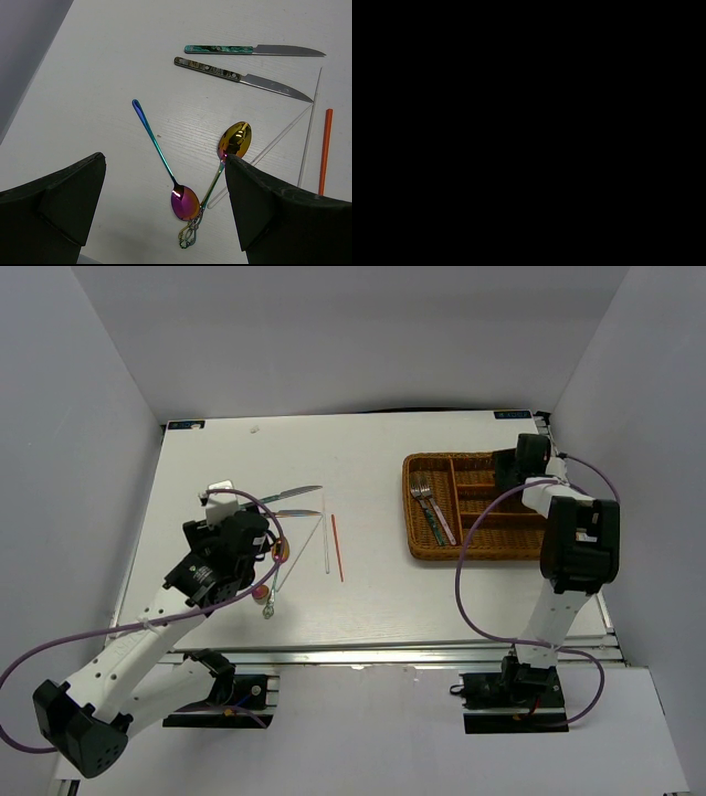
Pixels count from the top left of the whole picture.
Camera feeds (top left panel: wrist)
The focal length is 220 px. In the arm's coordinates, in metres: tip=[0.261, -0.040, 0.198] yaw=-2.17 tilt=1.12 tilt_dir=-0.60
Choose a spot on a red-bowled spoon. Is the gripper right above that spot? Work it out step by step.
Red-bowled spoon: at (184, 203)
Spot straight below the gripper: (171, 174)
Offset right in the image ≈ 0.019 m
Offset up in the image ≈ -0.042 m
Image right, in the arm's axes = (cos(yaw), sin(yaw)) = (cos(-2.17), sin(-2.17)) = (-0.564, -0.826)
Image up, in the arm's axes = (-sin(yaw), cos(yaw)) = (0.826, -0.564)
Move = offset right × image right + offset up × image up = 0.019 × (-0.564, -0.826) + (-0.042) × (0.826, -0.564) = (-0.045, 0.008) m
Target = tip + move = (0.261, -0.040) + (-0.045, 0.008) = (0.216, -0.032) m
Length of the move = √((-0.045)² + 0.008²) = 0.046 m
Lined up (within 0.02 m)? 0.046 ≥ 0.02, so no
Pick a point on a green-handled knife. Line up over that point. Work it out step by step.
Green-handled knife: at (253, 49)
Spot straight below the gripper: (171, 174)
Offset right in the image ≈ 0.140 m
Offset up in the image ≈ 0.207 m
Image right, in the arm's axes = (cos(yaw), sin(yaw)) = (cos(-2.17), sin(-2.17)) = (-0.564, -0.826)
Image up, in the arm's axes = (-sin(yaw), cos(yaw)) = (0.826, -0.564)
Move = offset right × image right + offset up × image up = 0.140 × (-0.564, -0.826) + 0.207 × (0.826, -0.564) = (0.092, -0.232) m
Target = tip + move = (0.261, -0.040) + (0.092, -0.232) = (0.353, -0.272) m
Length of the move = √(0.092² + (-0.232)²) = 0.250 m
Lined up already (within 0.02 m)? 0.250 ≥ 0.02, so no
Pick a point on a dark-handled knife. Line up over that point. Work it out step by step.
Dark-handled knife: at (242, 78)
Spot straight below the gripper: (171, 174)
Offset right in the image ≈ 0.118 m
Offset up in the image ≈ 0.154 m
Image right, in the arm's axes = (cos(yaw), sin(yaw)) = (cos(-2.17), sin(-2.17)) = (-0.564, -0.826)
Image up, in the arm's axes = (-sin(yaw), cos(yaw)) = (0.826, -0.564)
Move = offset right × image right + offset up × image up = 0.118 × (-0.564, -0.826) + 0.154 × (0.826, -0.564) = (0.061, -0.184) m
Target = tip + move = (0.261, -0.040) + (0.061, -0.184) = (0.322, -0.224) m
Length of the move = √(0.061² + (-0.184)²) = 0.194 m
Lined up already (within 0.02 m)? 0.194 ≥ 0.02, so no
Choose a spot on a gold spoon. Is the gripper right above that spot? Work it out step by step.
Gold spoon: at (235, 139)
Spot straight below the gripper: (171, 174)
Offset right in the image ≈ 0.092 m
Offset up in the image ≈ 0.047 m
Image right, in the arm's axes = (cos(yaw), sin(yaw)) = (cos(-2.17), sin(-2.17)) = (-0.564, -0.826)
Image up, in the arm's axes = (-sin(yaw), cos(yaw)) = (0.826, -0.564)
Move = offset right × image right + offset up × image up = 0.092 × (-0.564, -0.826) + 0.047 × (0.826, -0.564) = (-0.013, -0.102) m
Target = tip + move = (0.261, -0.040) + (-0.013, -0.102) = (0.248, -0.142) m
Length of the move = √((-0.013)² + (-0.102)²) = 0.103 m
Lined up (within 0.02 m)? 0.103 ≥ 0.02, so no
